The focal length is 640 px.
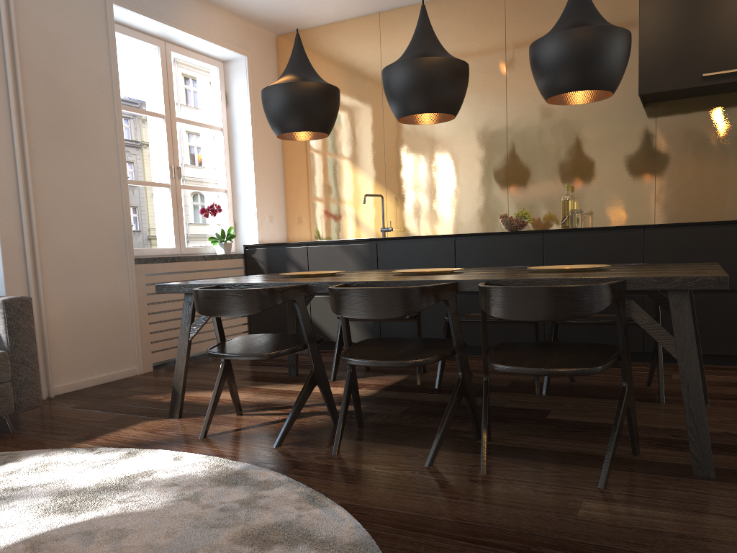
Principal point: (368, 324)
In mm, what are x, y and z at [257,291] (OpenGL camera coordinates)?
(-453, 135, -2594)

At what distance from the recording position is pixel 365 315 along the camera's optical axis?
2.35 m

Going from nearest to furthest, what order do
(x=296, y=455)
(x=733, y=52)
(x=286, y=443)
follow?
(x=296, y=455), (x=286, y=443), (x=733, y=52)

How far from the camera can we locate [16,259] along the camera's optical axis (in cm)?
365

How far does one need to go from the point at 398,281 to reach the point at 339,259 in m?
2.52

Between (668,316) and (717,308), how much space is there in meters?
0.27

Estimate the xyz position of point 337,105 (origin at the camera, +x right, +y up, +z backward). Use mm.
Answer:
(-158, 1130, -3288)

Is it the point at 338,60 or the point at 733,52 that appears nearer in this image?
the point at 733,52

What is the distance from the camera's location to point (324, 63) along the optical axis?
5.67 metres

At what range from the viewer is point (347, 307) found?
7.83 ft

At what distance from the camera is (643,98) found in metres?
4.37

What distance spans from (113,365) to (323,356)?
4.96ft

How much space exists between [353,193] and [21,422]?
338 centimetres

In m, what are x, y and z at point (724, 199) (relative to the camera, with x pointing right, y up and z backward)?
(2.47, 0.87, -4.41)

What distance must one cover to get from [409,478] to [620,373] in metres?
2.12

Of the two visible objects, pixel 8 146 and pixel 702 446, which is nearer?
pixel 702 446

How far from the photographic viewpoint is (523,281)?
2346 mm

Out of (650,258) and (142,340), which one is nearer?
(650,258)

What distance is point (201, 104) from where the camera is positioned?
4915 centimetres

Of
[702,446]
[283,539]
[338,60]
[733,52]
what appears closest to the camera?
[283,539]

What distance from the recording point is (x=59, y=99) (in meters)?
3.88

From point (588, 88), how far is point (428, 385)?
6.00ft

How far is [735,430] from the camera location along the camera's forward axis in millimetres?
2643
